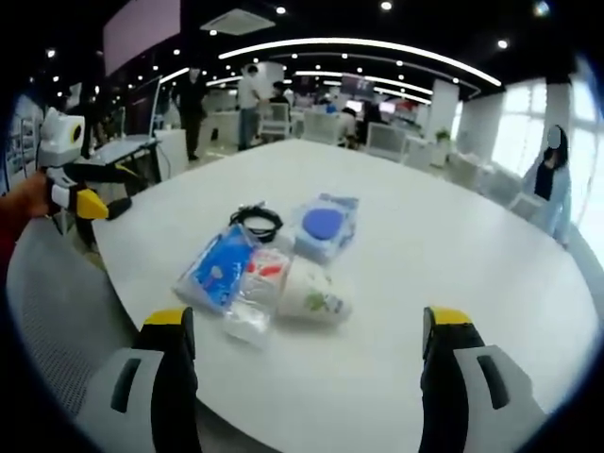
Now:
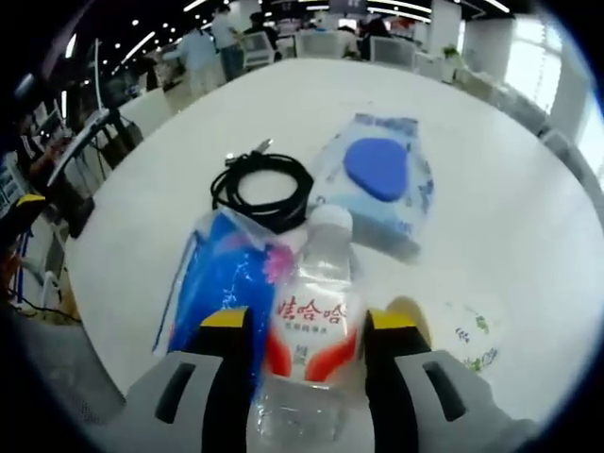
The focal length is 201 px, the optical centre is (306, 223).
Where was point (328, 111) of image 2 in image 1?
[306, 189]
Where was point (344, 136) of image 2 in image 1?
[308, 205]
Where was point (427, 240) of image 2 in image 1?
[338, 260]
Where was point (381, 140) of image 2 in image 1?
[330, 210]
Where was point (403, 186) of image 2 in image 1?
[332, 234]
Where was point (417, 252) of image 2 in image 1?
[328, 262]
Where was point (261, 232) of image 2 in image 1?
[254, 239]
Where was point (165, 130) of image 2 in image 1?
[194, 174]
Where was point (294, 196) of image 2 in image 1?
[272, 230]
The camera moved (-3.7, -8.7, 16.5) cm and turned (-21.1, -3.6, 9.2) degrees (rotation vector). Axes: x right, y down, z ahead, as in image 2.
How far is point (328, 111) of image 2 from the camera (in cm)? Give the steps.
Match in image 1: (306, 189)
Lens distortion: too large to triangulate
Depth by eye ≈ 31.8 cm
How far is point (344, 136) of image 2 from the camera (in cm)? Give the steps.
Match in image 1: (308, 205)
Lens distortion: too large to triangulate
Depth by eye ≈ 24.5 cm
